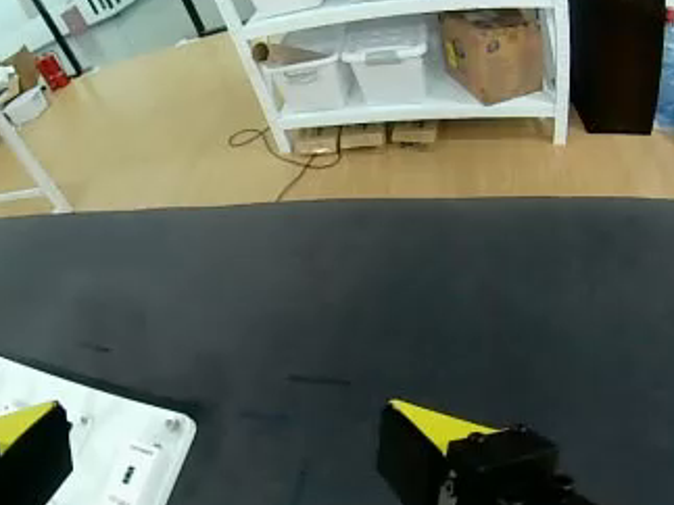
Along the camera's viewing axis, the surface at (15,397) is 33 centimeters out.
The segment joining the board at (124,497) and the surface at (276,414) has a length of 12 centimeters.
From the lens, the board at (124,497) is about 23 centimeters away.
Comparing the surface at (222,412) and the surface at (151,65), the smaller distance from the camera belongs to the surface at (222,412).
